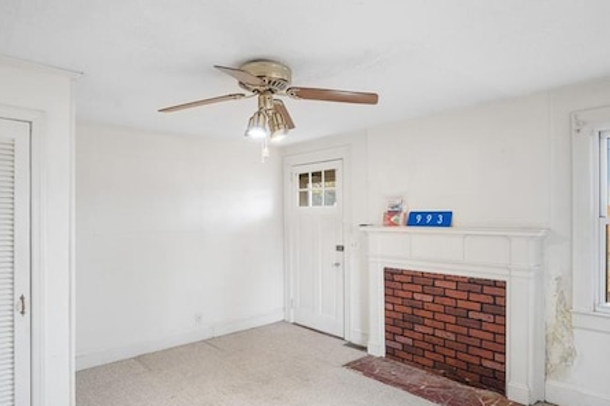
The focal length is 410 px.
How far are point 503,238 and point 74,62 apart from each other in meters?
3.19

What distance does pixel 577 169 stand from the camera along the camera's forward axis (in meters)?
2.91

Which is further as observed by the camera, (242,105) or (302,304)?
(302,304)

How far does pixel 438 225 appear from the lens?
372cm

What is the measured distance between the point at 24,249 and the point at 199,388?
179 centimetres

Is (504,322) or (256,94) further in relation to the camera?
(504,322)

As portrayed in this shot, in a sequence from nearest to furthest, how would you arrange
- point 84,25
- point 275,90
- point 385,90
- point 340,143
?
point 84,25
point 275,90
point 385,90
point 340,143

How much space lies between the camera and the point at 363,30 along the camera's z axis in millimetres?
2029

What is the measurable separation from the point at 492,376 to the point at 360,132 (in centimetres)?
263

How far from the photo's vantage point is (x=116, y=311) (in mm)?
4084

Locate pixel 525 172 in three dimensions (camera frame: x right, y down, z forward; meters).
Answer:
(1.73, -0.24, 3.21)

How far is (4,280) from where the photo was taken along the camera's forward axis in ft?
7.56

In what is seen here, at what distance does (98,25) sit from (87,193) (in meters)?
2.40

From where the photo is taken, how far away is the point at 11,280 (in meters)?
2.32

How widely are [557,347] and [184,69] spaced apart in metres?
3.26

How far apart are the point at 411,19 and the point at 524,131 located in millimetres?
1803

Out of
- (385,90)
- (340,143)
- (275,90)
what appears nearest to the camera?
(275,90)

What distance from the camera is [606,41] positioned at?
7.18ft

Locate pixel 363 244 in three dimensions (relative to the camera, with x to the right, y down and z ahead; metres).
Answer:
(0.64, 0.46, 4.48)

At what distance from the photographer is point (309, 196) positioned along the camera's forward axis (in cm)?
517

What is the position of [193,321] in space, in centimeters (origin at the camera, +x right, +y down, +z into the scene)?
(-126, 134, 462)

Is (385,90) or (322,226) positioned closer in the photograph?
(385,90)

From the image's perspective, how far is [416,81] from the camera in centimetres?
285
